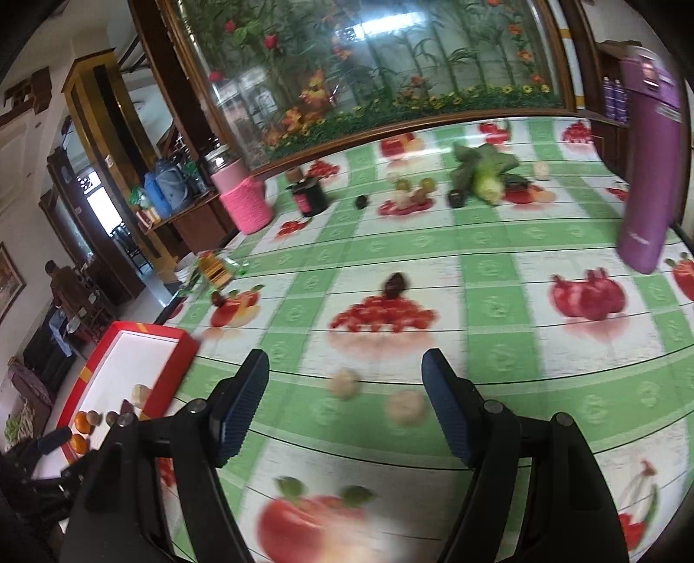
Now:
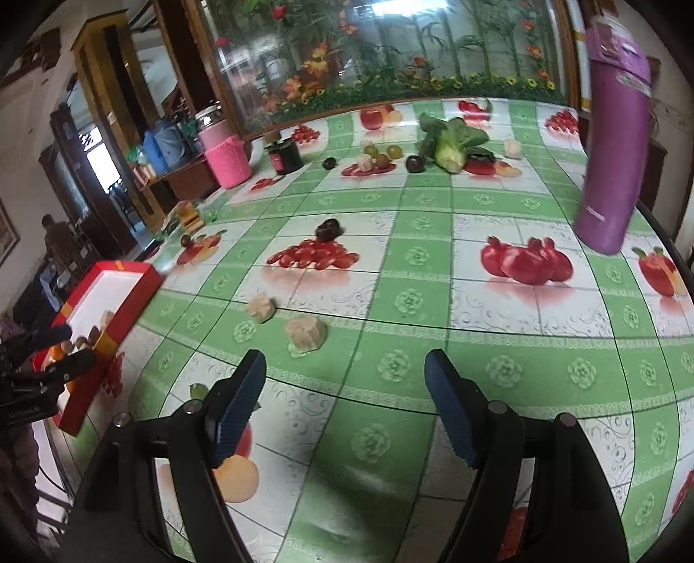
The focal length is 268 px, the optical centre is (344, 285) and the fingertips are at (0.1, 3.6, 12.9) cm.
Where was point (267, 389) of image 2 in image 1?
[375, 472]
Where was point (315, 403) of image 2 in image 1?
[437, 481]
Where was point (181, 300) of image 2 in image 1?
[230, 372]
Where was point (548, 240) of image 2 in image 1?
[600, 270]
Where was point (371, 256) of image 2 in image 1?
[449, 311]
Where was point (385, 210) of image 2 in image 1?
[446, 256]
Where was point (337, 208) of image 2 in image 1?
[391, 255]
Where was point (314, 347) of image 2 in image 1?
[420, 422]
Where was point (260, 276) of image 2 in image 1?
[326, 343]
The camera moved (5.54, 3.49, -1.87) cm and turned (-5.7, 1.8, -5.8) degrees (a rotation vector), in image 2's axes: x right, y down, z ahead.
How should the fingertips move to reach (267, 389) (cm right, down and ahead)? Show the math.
Match in image 1: (375, 472)
Lens distortion: too large to triangulate
Depth ~ 16.2 cm
Right of the camera ~ -5.1 cm
Down from the camera ~ 6.8 cm
From the fingertips = (right, down, depth) - fingertips = (-5.1, 6.8, 16.2) - (0.1, 3.6, 12.9) = (-5.2, 3.2, 3.3) cm
Between the fingers? no
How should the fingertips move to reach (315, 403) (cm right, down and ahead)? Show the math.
Match in image 1: (437, 481)
Lens distortion: too large to triangulate
Depth ~ 14.8 cm
Right of the camera ~ -1.7 cm
Down from the camera ~ 7.1 cm
From the fingertips = (right, down, depth) - fingertips = (-1.7, 7.1, 14.8) - (0.1, 3.6, 12.9) = (-1.8, 3.5, 1.9) cm
Between the fingers? no
